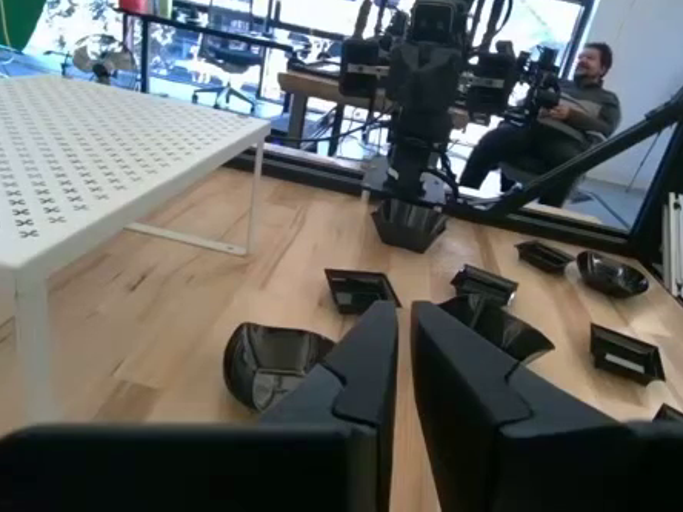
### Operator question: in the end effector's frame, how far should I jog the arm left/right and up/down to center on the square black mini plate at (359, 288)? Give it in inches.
Left 0.5 inches, then down 5.7 inches.

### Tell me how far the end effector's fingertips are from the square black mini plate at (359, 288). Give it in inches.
Roughly 14.1 inches.

